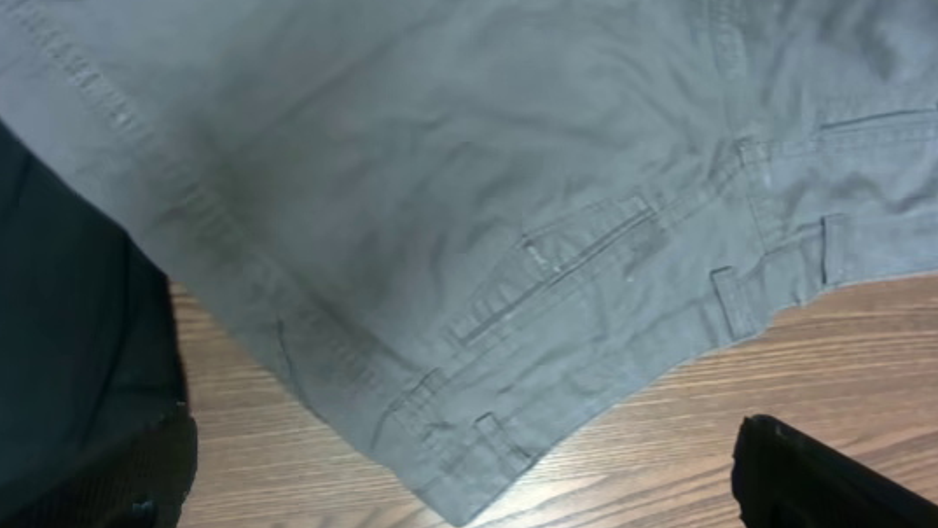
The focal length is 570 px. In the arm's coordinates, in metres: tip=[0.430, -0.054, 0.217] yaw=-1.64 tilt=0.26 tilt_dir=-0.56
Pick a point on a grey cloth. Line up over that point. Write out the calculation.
Grey cloth: at (495, 147)
Where the gripper would land: (418, 202)
Error right in the picture: about 0.042 m
Error up in the picture: about 0.030 m
Picture right, in the arm's axes = (cos(yaw), sin(yaw)) = (cos(-1.64), sin(-1.64)) = (-0.069, -0.998)
Picture up, in the arm's axes = (-sin(yaw), cos(yaw)) = (0.998, -0.069)
Move = error right * picture right + error up * picture up = 0.042 * (-0.069, -0.998) + 0.030 * (0.998, -0.069) = (0.027, -0.044) m
Goal = tip + move = (0.430, -0.054) + (0.027, -0.044) = (0.457, -0.098) m
Length of the move = sqrt(0.027^2 + (-0.044)^2) = 0.052 m
Lined up before moving (within 0.02 m)? 0.052 >= 0.02, so no
